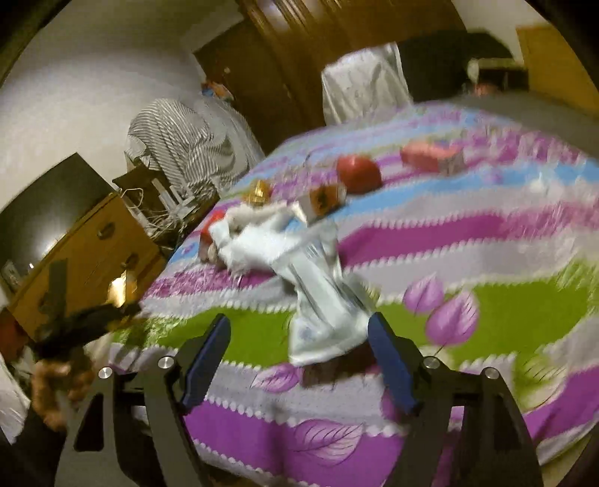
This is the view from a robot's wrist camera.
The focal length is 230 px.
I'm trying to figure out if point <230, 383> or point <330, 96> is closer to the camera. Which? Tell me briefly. Point <230, 383>, it seems.
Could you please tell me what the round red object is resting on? The striped bedspread
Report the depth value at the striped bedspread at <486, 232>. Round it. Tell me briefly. Close to 0.17 m.
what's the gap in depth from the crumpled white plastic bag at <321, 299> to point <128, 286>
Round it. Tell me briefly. I'd say 0.14 m.
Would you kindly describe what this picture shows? A gripper's two jaws point towards a white packet and several other small items on a colourful striped bedspread in a bedroom, with a hand holding another dark device at the left.
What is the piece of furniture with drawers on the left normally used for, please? It is normally used for storing things such as clothes or household items.
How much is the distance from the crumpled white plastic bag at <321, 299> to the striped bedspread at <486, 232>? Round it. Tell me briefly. Just about 0.18 m.
